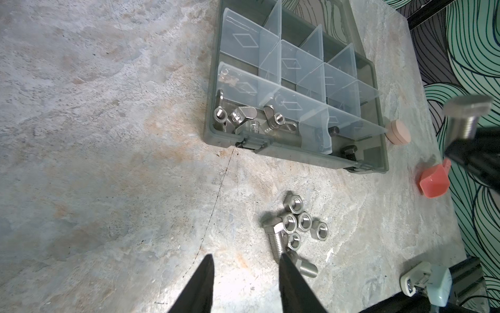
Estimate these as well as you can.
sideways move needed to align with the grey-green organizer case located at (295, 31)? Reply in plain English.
The left/right displacement of the grey-green organizer case located at (295, 31) relative to the tool tip is 8.2 cm to the right.
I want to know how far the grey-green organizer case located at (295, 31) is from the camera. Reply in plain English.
Measured from the camera, the grey-green organizer case located at (295, 31) is 27.8 cm away.
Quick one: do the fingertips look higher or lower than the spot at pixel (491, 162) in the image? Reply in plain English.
In the image, the fingertips appear lower than the spot at pixel (491, 162).
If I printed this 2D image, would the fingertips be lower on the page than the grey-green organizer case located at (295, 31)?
Yes.
